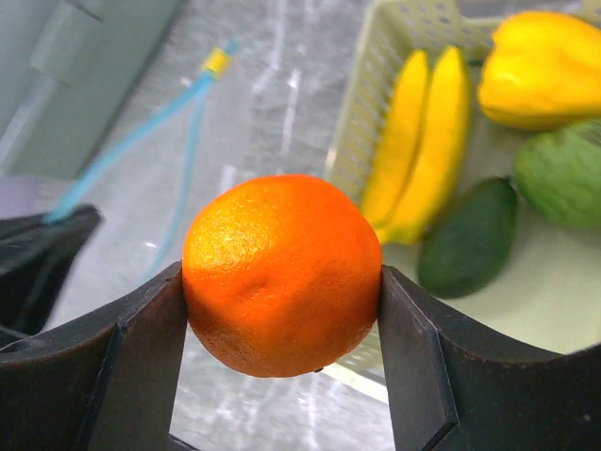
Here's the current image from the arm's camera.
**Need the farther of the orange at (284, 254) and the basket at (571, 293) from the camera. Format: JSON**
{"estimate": "basket"}

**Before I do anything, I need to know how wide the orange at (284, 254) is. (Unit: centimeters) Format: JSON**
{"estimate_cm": 6.2}

